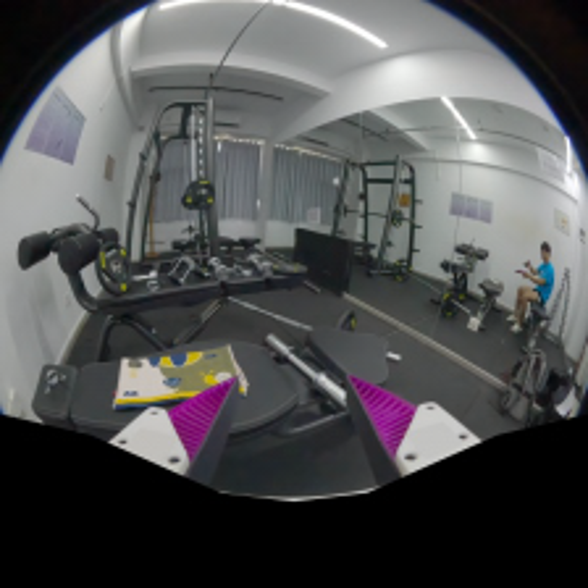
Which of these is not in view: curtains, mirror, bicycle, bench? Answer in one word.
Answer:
Bicycle
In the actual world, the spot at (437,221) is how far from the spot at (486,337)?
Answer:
Around 3.26 metres
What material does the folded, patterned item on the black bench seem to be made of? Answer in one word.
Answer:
Fabric
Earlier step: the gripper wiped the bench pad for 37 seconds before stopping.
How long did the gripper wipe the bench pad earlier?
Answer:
37 seconds
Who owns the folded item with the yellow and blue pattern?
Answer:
Can't tell from the photo
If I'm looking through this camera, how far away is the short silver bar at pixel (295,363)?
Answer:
Around 0.74 metres
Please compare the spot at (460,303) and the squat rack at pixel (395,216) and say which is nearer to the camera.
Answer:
The spot at (460,303)
